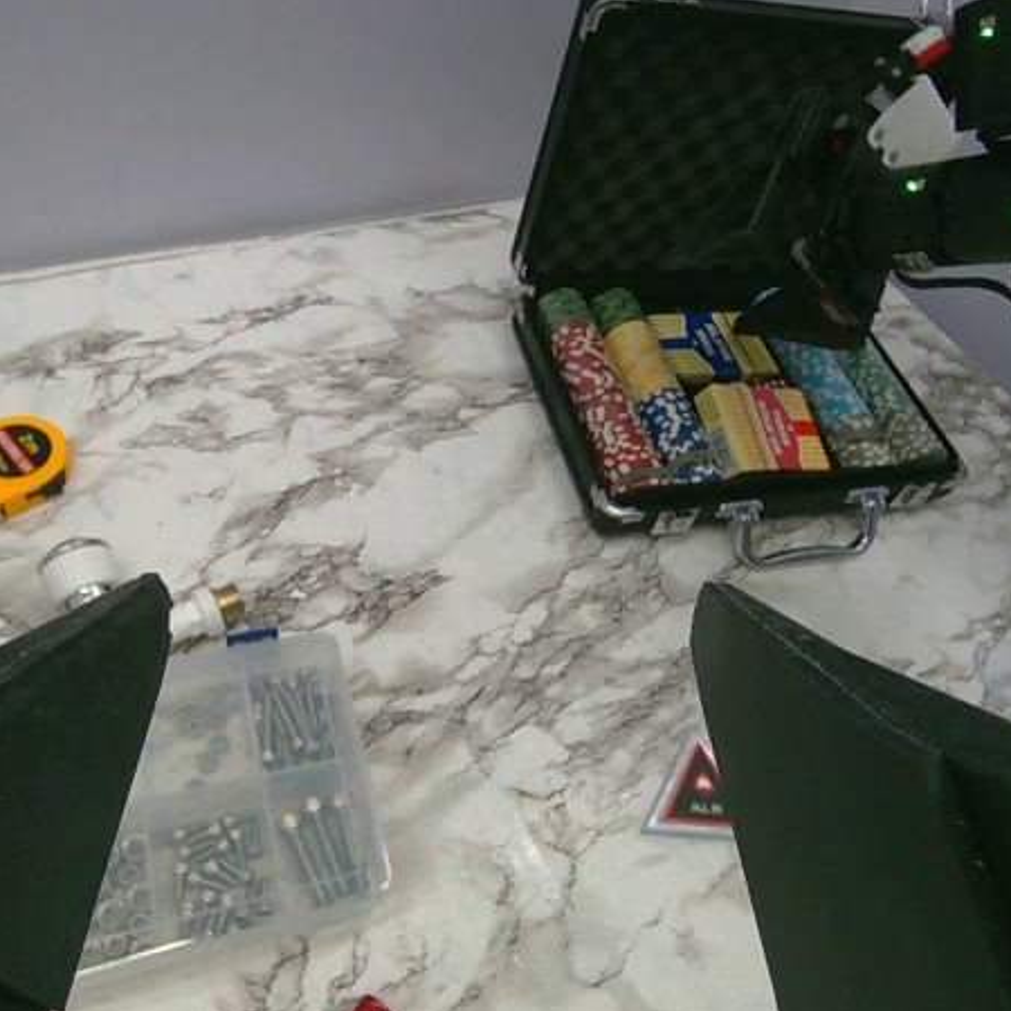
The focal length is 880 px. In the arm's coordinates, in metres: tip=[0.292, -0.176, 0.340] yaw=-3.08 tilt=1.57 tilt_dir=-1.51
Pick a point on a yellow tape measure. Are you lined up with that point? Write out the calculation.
Yellow tape measure: at (14, 461)
Going straight down, the gripper lands at: (315, 988)
Offset right in the image ≈ -0.201 m
Offset up in the image ≈ 0.257 m
Image right, in the arm's axes = (cos(yaw), sin(yaw)) = (cos(-3.08), sin(-3.08)) = (-0.998, -0.062)
Image up, in the arm's axes = (-sin(yaw), cos(yaw)) = (0.062, -0.998)
Move = offset right × image right + offset up × image up = -0.201 × (-0.998, -0.062) + 0.257 × (0.062, -0.998) = (0.217, -0.244) m
New position = tip + move = (0.292, -0.176) + (0.217, -0.244) = (0.509, -0.420) m
Length of the move = √(0.217² + (-0.244)²) = 0.327 m
Lined up (within 0.02 m)? 0.327 ≥ 0.02, so no
